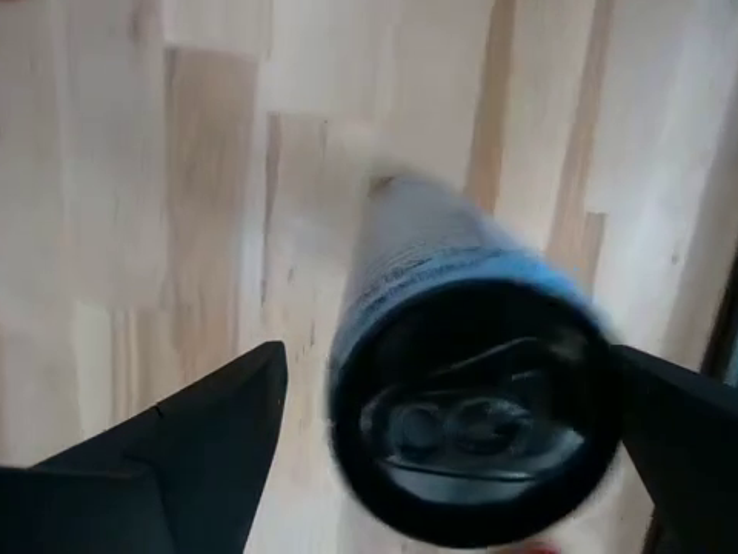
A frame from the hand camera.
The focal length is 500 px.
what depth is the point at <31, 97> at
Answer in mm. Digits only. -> 220
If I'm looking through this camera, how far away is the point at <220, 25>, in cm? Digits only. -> 21.1
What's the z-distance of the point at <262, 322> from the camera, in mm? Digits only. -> 249
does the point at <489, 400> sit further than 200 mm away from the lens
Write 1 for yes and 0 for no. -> 0
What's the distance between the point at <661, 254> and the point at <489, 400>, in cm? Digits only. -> 19.5
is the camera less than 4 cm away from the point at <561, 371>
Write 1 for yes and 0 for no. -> 0
